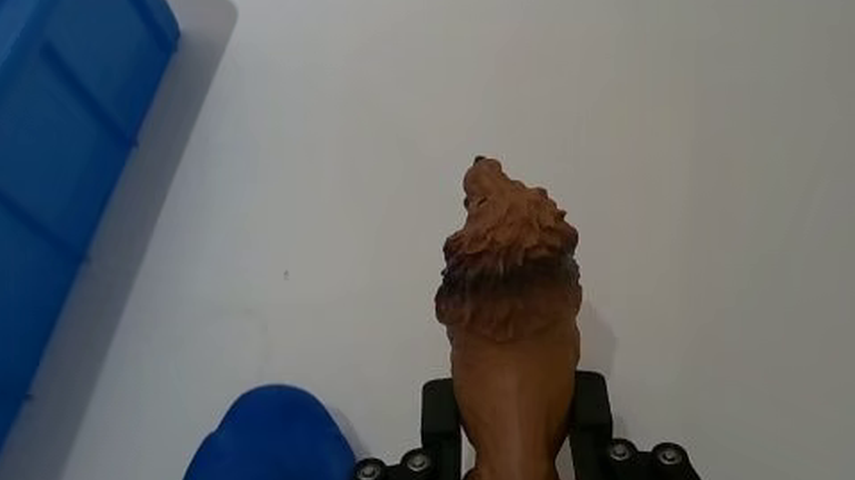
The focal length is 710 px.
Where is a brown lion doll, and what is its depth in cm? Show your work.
Position in the image: (509, 295)
Edge pixels: (452, 350), (579, 350)
Size in pixels = 579 - 452 = 127 px
Actual size ~ 2.9 cm
Depth = focal length * actual size / size in pixels = 710 * 2.9 / 127 = 16.2 cm
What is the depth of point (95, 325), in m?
0.225
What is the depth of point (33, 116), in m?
0.203
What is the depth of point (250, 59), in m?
0.277
